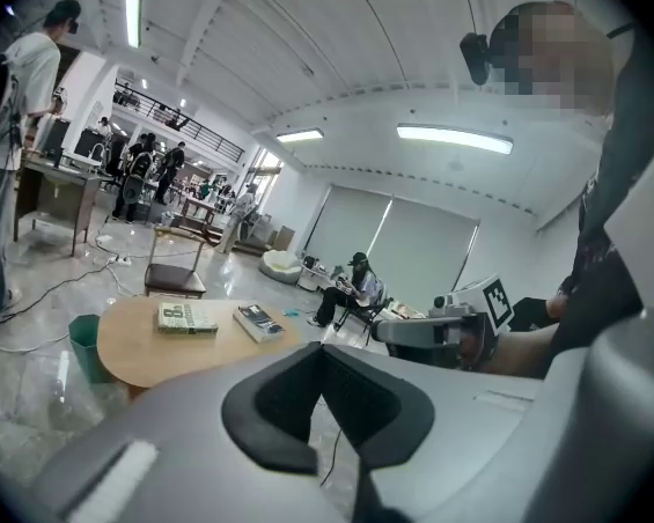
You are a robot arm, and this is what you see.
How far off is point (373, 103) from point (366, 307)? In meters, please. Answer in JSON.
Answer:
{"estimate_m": 2.617}
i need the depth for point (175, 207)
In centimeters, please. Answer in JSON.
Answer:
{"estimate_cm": 364.7}
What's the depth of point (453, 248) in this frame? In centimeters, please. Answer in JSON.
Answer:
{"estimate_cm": 278.8}
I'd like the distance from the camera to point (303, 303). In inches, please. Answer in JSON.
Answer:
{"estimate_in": 114.4}
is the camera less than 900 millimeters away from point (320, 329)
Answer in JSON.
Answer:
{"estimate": false}
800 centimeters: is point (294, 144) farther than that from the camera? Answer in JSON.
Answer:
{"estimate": false}
